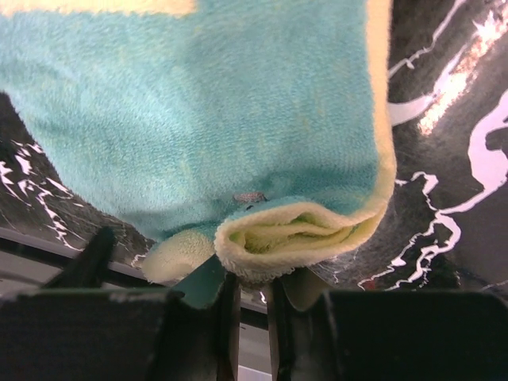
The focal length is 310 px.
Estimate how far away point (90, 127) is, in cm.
12.0
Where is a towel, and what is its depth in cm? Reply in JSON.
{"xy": [221, 125], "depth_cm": 11.5}
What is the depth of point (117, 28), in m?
0.101
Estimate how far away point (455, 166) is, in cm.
11.7
